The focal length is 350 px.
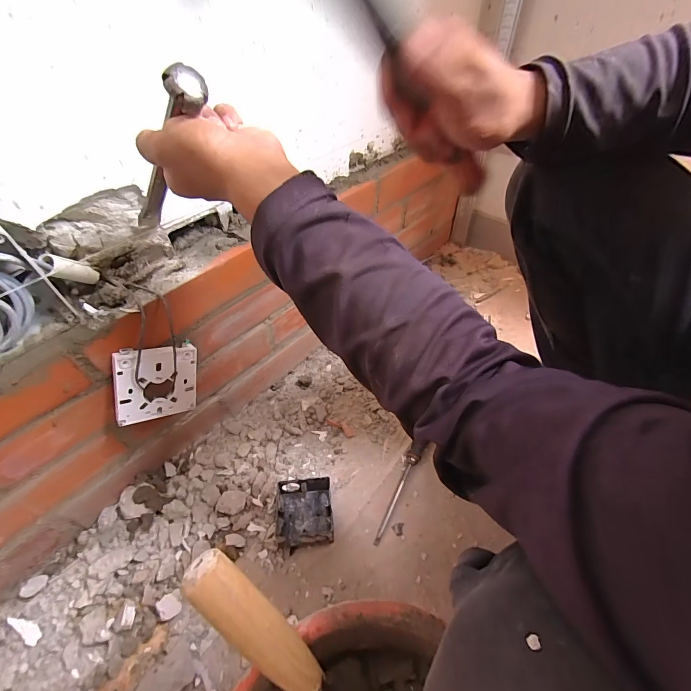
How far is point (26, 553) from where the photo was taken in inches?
17.17

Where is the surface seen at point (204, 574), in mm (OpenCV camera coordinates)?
(-89, 145, 221)

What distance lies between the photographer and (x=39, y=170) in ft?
0.986

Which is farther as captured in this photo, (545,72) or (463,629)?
(545,72)

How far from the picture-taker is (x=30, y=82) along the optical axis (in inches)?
10.74

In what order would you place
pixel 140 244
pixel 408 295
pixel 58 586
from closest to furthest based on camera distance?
pixel 408 295
pixel 140 244
pixel 58 586

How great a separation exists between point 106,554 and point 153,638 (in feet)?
0.383

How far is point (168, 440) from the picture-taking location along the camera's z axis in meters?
0.517

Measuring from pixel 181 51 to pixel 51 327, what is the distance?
307 mm

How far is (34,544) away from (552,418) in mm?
598

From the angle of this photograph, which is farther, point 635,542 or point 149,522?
point 149,522

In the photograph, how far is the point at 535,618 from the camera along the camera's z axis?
0.461 ft

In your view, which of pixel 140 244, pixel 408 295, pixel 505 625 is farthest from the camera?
pixel 140 244

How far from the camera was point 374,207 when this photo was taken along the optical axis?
2.012 ft

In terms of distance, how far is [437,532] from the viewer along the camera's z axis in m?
0.474

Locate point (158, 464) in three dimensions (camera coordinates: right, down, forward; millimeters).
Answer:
(-281, 179, 526)

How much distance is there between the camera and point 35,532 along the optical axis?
1.420 feet

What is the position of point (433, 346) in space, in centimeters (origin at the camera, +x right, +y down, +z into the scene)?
(5.7, 0.1, 22.8)

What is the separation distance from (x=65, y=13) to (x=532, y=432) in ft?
1.446

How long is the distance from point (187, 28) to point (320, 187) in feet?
0.828

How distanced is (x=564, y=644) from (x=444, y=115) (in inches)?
11.37

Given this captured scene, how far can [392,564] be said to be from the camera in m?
0.451

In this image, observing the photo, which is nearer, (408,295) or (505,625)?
(505,625)
